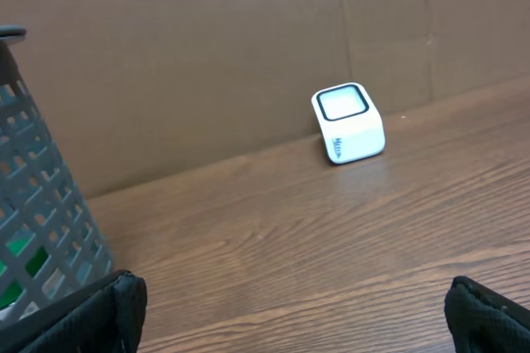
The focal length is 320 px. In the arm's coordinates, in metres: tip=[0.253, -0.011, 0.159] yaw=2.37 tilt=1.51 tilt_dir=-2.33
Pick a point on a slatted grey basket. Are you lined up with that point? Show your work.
Slatted grey basket: pixel (43, 255)
Going straight down, the gripper lands: below the picture
Offset right in the picture ≈ -0.218 m
Offset up in the picture ≈ 0.121 m
Picture right, in the arm's axes = (cos(yaw), sin(yaw)) = (cos(2.37), sin(2.37)) = (-0.717, 0.697)
Picture up, in the arm's axes = (-sin(yaw), cos(yaw)) = (-0.697, -0.717)
Move = offset right × picture right + offset up × picture up = -0.218 × (-0.717, 0.697) + 0.121 × (-0.697, -0.717) = (0.072, -0.239) m
New position = tip + move = (0.253, -0.011) + (0.072, -0.239) = (0.325, -0.250) m
Distance to move = √(0.072² + (-0.239)²) = 0.250 m
Lined up (within 0.02 m)? 0.250 ≥ 0.02, so no
